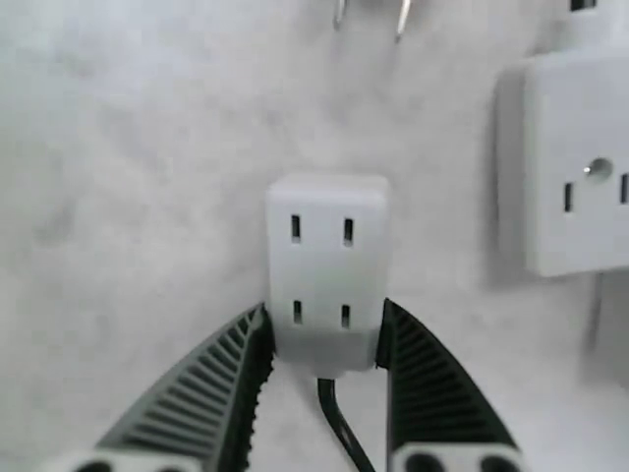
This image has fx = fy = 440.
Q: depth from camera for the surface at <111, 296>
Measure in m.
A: About 0.131 m from the camera.
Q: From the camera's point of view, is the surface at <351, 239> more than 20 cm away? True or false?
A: false
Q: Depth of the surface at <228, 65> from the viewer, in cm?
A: Looks like 10.4 cm.
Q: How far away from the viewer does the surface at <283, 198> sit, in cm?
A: Approximately 9.6 cm.
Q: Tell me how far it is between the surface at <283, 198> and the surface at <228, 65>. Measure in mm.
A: approx 35 mm
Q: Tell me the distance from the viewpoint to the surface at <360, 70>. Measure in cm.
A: The depth is 10.5 cm.
